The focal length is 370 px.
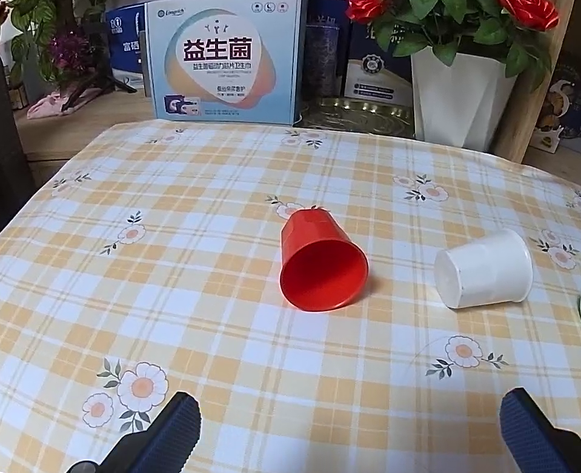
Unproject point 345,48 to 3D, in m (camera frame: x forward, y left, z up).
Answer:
(0.674, -0.094, 0.378)

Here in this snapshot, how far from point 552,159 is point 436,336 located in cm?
59.4

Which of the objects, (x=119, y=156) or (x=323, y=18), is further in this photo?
(x=323, y=18)

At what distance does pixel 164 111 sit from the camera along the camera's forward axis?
2.146 ft

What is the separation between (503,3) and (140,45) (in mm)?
766

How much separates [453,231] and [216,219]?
247 mm

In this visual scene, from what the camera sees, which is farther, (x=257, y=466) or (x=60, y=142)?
(x=60, y=142)

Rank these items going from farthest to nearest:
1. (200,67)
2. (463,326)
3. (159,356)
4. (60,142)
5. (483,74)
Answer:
(60,142) > (200,67) > (483,74) > (463,326) > (159,356)

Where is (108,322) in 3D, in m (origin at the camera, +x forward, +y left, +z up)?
(0.276, 0.152, -0.064)

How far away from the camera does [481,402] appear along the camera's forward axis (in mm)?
219

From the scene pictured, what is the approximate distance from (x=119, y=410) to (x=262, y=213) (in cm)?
23.6

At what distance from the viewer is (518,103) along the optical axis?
451mm

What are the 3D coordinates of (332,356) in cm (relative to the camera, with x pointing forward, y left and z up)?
(25.4, -2.9, -8.5)

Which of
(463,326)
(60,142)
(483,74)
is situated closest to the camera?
(463,326)

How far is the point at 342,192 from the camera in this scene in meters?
0.417

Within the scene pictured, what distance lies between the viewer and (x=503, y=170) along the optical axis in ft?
1.540

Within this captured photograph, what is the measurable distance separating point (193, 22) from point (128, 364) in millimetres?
534

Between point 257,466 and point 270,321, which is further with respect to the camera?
point 270,321

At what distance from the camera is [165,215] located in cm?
38.3

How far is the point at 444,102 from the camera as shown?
480mm

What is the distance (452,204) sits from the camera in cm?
41.0

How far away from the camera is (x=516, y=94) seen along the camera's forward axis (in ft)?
1.483

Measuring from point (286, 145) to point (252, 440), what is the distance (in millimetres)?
392
